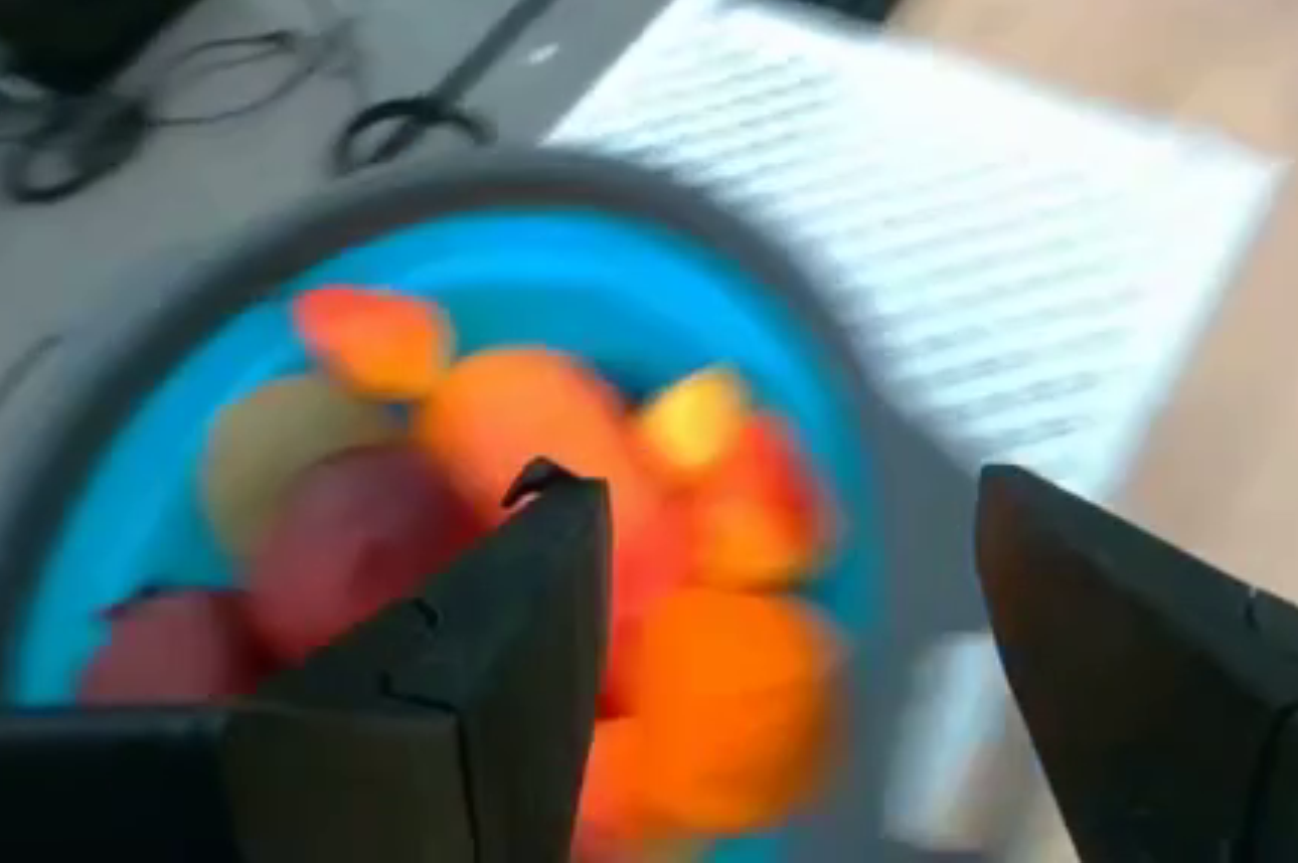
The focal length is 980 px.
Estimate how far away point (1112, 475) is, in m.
0.250
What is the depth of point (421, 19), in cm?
208.1
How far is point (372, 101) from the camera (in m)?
1.975
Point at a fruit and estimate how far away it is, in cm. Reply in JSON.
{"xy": [372, 529], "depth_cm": 18.6}
